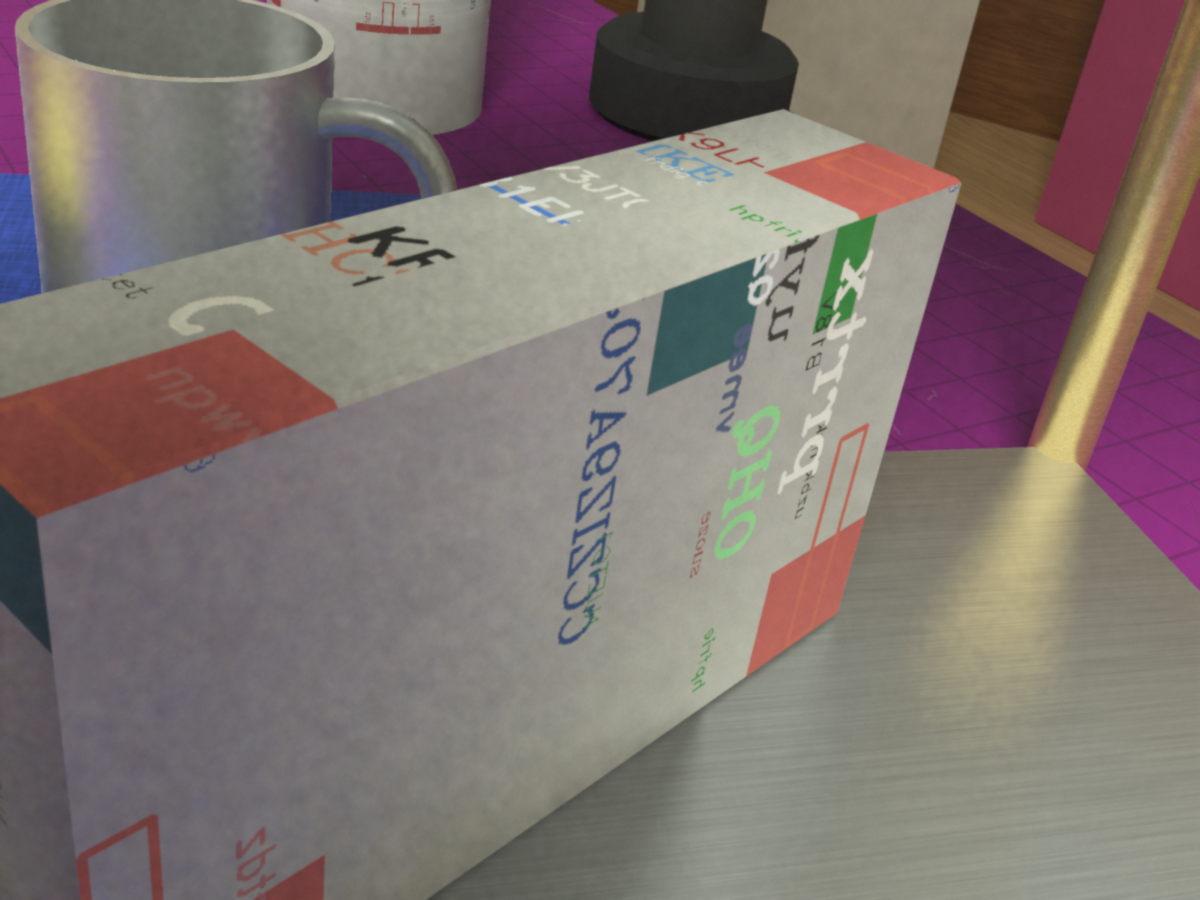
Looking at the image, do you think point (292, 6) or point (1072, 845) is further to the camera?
point (292, 6)

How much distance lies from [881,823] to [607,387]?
0.333 ft

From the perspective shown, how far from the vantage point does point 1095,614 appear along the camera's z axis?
11.41 inches

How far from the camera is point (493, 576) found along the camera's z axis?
6.99 inches

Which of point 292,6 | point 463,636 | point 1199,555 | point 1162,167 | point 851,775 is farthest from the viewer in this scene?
point 292,6

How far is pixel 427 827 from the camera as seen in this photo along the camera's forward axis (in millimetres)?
195

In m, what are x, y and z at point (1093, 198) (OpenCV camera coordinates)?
(0.808, -0.412, 2.206)

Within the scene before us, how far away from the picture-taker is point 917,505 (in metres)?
0.32

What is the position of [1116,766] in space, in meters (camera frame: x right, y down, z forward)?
(0.096, 0.059, 0.250)

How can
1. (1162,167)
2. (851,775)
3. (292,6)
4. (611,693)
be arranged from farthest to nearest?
1. (292,6)
2. (1162,167)
3. (851,775)
4. (611,693)

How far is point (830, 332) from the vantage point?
217mm

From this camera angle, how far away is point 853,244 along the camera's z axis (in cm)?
20.9

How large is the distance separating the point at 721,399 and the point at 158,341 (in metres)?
0.09

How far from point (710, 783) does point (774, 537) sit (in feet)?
0.14

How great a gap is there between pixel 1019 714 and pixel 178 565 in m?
0.18

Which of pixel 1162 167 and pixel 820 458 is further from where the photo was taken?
pixel 1162 167

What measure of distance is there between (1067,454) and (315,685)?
0.786ft

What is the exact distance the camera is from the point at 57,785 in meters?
0.14

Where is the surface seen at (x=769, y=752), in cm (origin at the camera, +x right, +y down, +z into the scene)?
(3.0, 5.4, 24.2)

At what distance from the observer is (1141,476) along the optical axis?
37.9cm

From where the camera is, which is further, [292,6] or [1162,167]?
[292,6]

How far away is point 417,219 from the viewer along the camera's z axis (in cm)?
18.3

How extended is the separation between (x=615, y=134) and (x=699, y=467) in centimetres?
38.3
